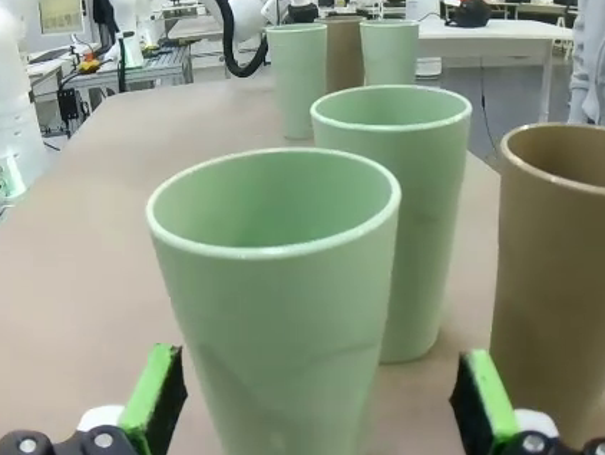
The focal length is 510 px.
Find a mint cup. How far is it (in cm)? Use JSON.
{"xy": [311, 257], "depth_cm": 14.4}
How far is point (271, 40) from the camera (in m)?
0.699
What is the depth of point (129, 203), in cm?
59.3
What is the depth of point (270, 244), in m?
0.232
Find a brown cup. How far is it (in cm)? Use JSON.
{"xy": [592, 195], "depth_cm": 16.2}
